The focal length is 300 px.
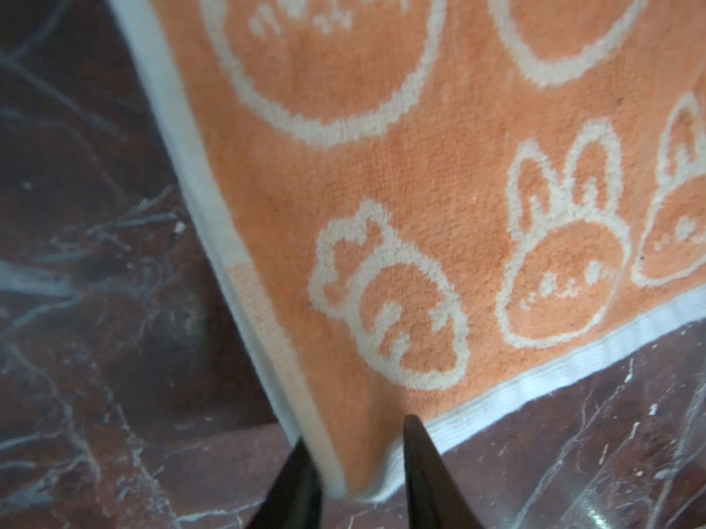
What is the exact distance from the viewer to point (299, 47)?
6.1 centimetres

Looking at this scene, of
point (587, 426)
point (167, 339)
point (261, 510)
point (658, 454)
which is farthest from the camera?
point (658, 454)

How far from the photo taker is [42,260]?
71mm

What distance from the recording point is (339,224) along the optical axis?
0.246 feet

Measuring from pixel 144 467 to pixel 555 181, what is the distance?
0.150 metres

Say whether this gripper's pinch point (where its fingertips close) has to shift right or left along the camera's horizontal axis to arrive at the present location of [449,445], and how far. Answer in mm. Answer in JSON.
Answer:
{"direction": "right", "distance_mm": 32}

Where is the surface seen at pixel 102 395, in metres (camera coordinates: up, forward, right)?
(-0.034, 0.085, -0.069)

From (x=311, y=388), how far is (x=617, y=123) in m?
0.111

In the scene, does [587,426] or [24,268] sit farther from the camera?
[587,426]

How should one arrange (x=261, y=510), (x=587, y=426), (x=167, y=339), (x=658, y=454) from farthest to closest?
(x=658, y=454)
(x=587, y=426)
(x=167, y=339)
(x=261, y=510)

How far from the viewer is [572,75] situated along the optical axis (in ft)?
0.247

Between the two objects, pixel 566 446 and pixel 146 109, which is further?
pixel 566 446

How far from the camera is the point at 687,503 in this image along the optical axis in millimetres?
217

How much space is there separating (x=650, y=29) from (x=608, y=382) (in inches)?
5.40

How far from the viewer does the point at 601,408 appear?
146mm

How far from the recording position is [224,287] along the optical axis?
0.249ft

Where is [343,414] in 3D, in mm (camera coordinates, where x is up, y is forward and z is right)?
(-40, 85, -2)

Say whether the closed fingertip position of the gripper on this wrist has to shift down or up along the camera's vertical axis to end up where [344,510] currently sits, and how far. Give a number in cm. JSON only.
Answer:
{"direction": "down", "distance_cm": 4.7}

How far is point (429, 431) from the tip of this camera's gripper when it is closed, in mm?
25

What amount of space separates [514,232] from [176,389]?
0.108 m

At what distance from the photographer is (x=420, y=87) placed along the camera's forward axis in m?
0.068

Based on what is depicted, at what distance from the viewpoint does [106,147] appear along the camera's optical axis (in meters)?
0.066

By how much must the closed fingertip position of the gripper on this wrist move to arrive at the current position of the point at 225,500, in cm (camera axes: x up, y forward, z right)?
(-2.8, 1.5, -4.9)

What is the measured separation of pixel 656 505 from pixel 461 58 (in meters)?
0.312

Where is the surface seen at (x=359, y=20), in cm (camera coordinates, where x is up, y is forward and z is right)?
(4.8, 6.3, 0.2)

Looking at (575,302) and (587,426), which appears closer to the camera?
(575,302)

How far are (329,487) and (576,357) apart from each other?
10.1 cm
